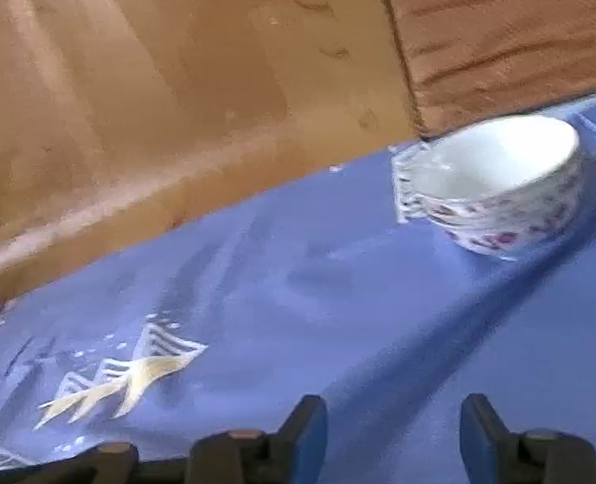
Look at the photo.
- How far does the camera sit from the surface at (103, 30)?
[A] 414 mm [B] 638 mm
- [B] 638 mm
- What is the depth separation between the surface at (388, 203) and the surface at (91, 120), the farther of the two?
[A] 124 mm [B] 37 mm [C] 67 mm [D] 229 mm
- [D] 229 mm
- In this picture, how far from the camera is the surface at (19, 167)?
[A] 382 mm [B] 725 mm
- [B] 725 mm
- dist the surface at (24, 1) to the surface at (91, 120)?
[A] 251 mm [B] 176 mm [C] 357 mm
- [B] 176 mm
